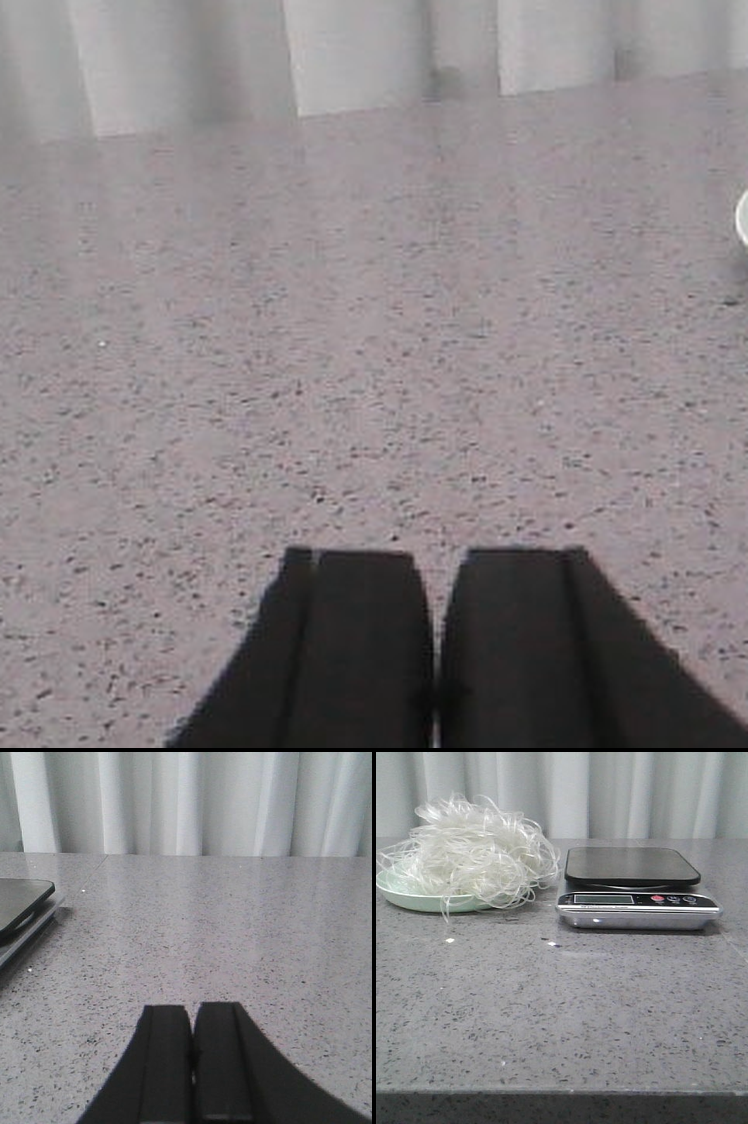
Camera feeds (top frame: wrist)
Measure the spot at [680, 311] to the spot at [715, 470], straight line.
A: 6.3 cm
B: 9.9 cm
B

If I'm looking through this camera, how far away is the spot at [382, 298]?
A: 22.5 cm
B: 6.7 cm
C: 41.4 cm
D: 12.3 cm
C

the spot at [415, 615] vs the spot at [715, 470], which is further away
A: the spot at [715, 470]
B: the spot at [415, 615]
A

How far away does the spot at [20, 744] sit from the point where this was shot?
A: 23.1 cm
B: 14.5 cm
A

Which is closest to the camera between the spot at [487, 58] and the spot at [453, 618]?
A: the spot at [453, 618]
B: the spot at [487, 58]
A

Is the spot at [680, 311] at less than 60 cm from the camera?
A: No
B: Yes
B

